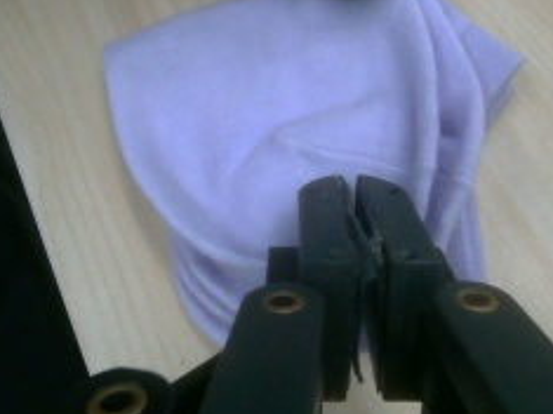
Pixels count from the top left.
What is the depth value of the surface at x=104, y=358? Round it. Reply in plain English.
Approximately 13 cm.
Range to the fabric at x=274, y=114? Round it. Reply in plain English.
Estimated at 11 cm.
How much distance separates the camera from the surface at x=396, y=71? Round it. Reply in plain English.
That's 13 cm.
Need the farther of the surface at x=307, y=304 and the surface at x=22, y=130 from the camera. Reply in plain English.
The surface at x=22, y=130 lies farther out.
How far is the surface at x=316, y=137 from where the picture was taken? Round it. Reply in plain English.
11 cm.
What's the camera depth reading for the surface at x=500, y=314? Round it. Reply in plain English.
Approximately 6 cm.
